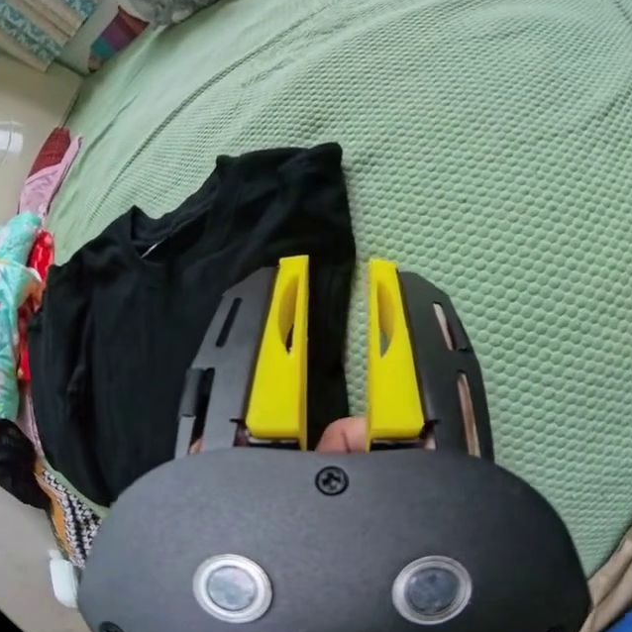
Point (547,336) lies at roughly 4.3 inches from the camera.
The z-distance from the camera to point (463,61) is 5.1 inches.
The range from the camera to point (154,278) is 10.0 inches.
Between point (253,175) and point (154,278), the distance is 5.8 inches.
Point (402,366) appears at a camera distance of 3.0 inches.
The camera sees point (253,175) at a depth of 7.6 inches.
